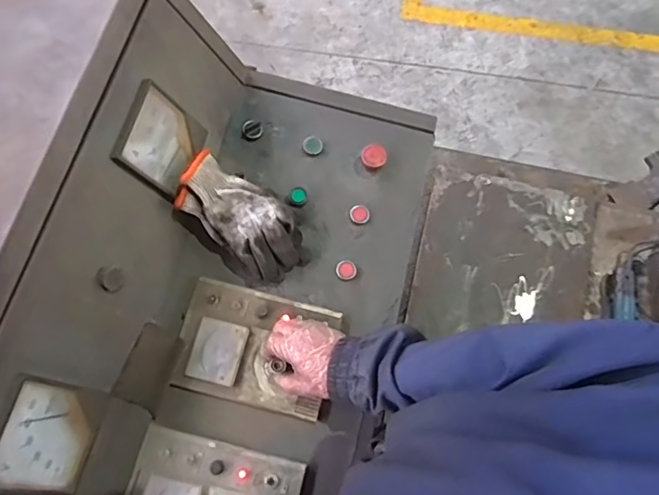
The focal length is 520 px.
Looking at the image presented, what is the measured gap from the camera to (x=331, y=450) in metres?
0.69

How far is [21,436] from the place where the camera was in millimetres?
537

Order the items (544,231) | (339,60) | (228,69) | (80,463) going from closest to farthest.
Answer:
(80,463)
(228,69)
(544,231)
(339,60)

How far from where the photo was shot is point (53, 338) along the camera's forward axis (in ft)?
1.89

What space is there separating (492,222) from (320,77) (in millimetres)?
1438

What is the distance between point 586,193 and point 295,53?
166.0cm

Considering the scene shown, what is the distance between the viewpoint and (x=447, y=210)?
1.64m

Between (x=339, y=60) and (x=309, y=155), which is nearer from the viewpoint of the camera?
(x=309, y=155)

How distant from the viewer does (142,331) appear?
0.68 m

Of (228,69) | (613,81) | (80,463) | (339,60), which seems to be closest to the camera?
(80,463)

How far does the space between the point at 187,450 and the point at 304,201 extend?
1.270 feet

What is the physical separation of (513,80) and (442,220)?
49.79 inches

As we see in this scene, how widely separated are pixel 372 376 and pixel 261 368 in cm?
17.9

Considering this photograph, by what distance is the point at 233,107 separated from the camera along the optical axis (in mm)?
834

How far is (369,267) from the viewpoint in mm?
784

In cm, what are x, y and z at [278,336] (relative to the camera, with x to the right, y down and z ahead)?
(-6.4, 11.0, 65.3)

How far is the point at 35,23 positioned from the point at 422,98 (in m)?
2.18

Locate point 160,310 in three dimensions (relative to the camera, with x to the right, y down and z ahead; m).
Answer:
(-0.230, 0.085, 0.710)

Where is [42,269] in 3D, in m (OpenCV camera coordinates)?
(-0.306, 0.023, 0.556)

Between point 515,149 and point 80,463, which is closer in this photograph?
point 80,463

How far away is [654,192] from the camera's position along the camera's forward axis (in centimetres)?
169.7

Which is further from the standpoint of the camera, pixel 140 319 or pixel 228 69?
pixel 228 69

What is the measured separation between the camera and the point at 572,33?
2.54 metres
